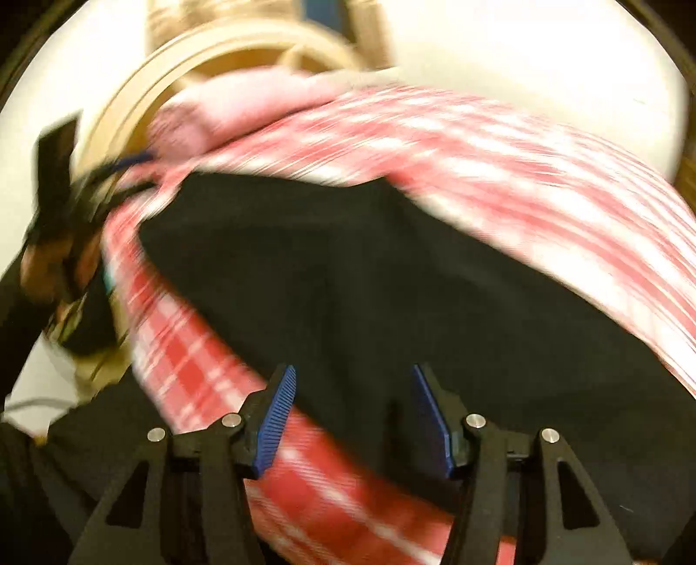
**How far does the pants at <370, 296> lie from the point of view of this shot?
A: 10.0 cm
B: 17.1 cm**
B: 17.1 cm

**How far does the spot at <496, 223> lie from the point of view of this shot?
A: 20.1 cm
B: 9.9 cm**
A: 20.1 cm

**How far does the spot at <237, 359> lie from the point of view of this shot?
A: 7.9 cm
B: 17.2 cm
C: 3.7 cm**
B: 17.2 cm

